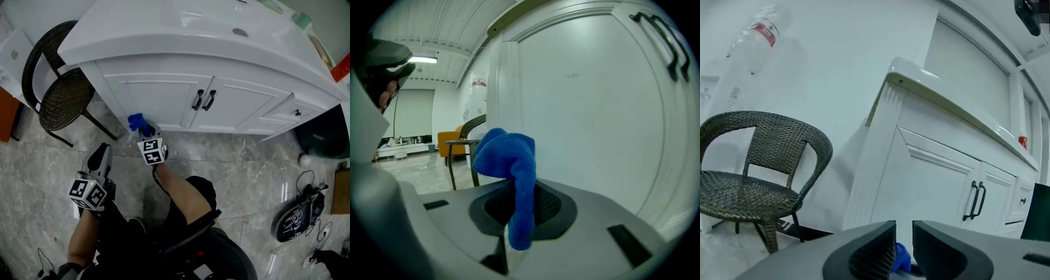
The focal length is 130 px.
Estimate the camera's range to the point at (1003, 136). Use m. approximately 0.295 m
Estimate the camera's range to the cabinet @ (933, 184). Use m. approximately 0.269 m
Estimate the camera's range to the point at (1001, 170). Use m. approximately 0.310 m
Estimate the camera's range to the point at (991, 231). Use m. approximately 0.276 m
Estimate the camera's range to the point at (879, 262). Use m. approximately 0.069 m
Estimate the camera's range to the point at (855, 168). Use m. approximately 0.734 m
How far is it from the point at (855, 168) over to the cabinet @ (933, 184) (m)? approximately 0.531 m
